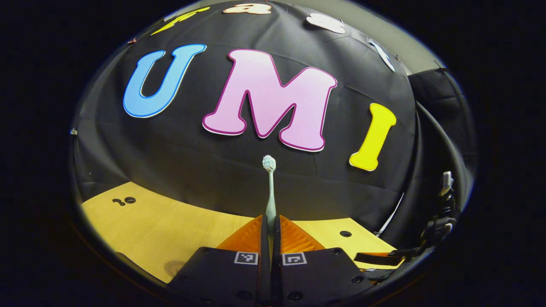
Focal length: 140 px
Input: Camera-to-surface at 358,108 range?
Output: approximately 39.3 cm
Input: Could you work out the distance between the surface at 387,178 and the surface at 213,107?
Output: approximately 80.0 cm
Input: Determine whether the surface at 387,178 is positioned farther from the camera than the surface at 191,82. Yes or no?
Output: yes
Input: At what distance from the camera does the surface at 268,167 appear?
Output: approximately 17.3 cm
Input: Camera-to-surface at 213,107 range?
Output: approximately 32.6 cm
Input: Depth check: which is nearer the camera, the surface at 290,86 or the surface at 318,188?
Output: the surface at 290,86
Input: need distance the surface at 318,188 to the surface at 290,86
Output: approximately 38.4 cm
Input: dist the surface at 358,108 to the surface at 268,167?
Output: approximately 43.7 cm
